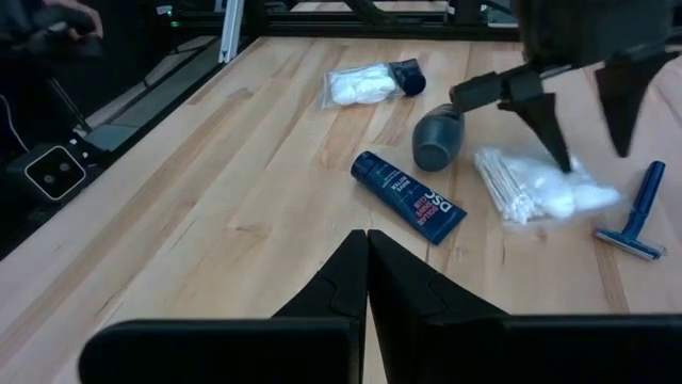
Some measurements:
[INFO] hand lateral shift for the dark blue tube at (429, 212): 2.4 inches to the right
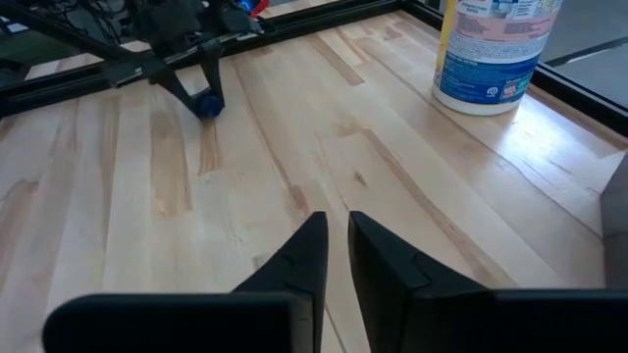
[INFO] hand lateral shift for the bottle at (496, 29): 6.6 inches to the right
